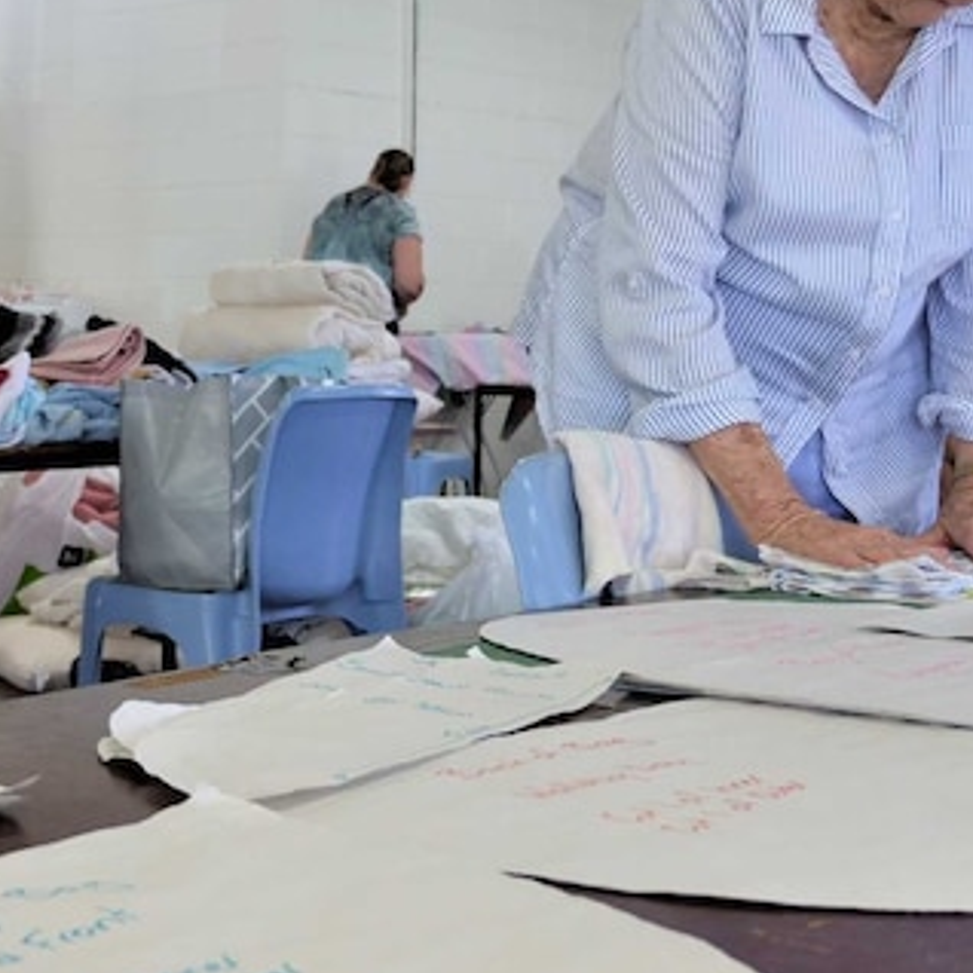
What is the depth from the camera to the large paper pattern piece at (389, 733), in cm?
97.0
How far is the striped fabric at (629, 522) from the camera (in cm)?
163.5
